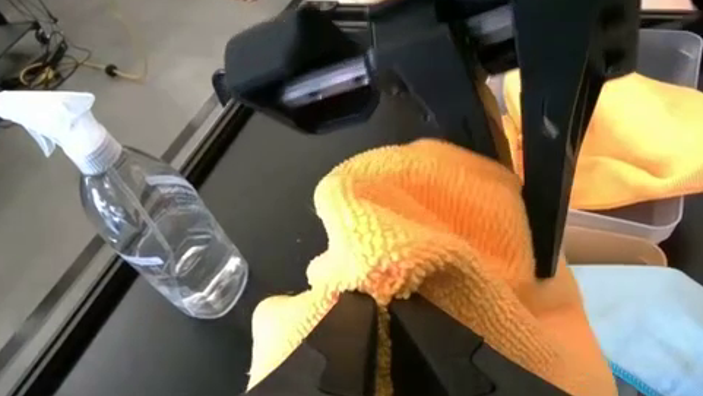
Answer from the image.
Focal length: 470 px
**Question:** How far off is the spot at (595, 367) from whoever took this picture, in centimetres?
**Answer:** 13.1 cm.

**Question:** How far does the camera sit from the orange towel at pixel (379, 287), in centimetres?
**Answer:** 9.4 cm.

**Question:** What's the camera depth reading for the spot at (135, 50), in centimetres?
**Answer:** 263.3 cm.

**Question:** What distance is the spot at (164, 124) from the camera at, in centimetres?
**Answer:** 214.2 cm.

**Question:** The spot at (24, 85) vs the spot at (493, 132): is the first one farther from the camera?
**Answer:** Yes.

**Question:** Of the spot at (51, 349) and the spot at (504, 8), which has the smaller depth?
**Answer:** The spot at (504, 8).

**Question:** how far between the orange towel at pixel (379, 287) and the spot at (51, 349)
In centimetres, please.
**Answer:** 50.7 cm.

